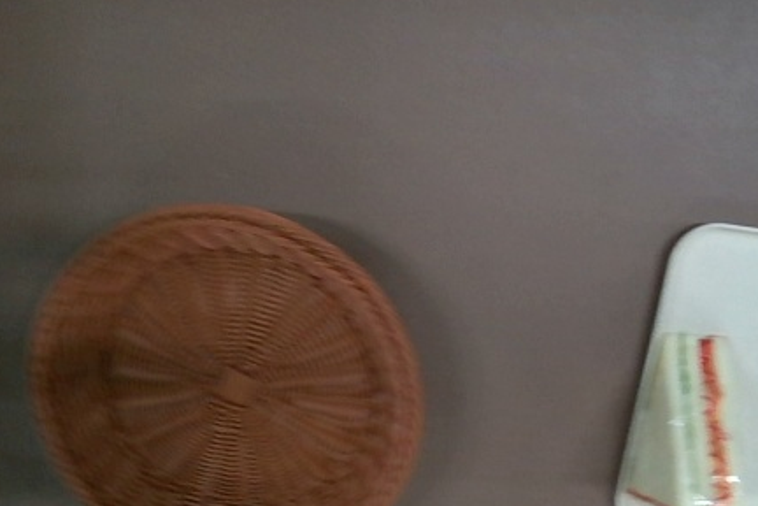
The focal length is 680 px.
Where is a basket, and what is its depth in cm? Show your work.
Location: (225, 369)
Endpoints: (32, 389), (420, 389)
Apparent size = 420 - 32 = 388 px
Actual size: about 28.8 cm
Distance = focal length * actual size / apparent size = 680 * 28.8 / 388 = 50.5 cm
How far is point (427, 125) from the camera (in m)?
0.499
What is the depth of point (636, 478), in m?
0.572
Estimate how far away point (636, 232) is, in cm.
51.9
